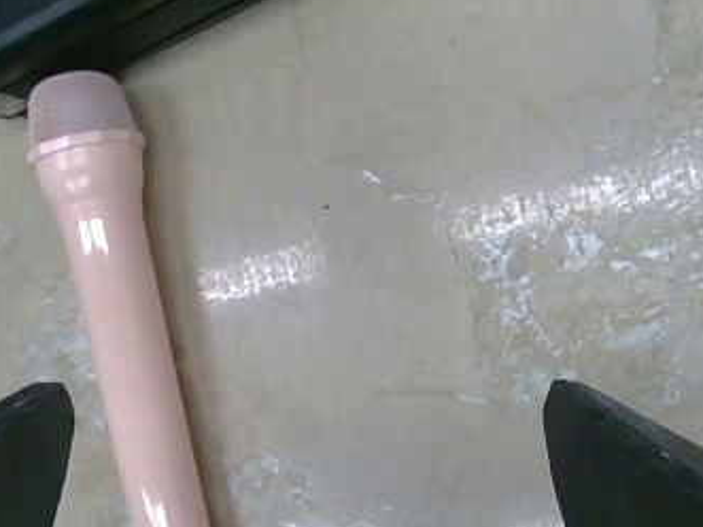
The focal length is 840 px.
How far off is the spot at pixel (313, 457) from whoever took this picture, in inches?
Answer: Close to 13.8 inches.
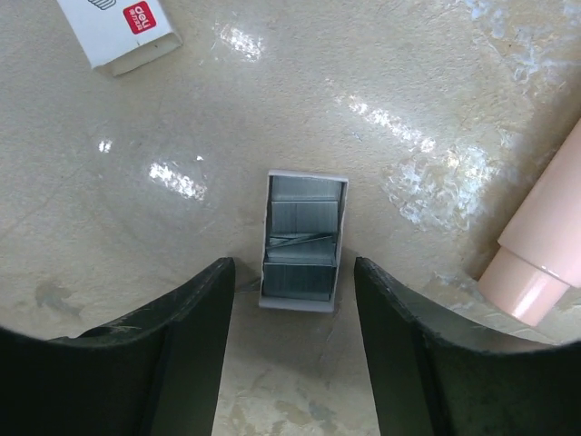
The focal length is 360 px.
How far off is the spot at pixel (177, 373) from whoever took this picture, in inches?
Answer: Close to 3.1 inches.
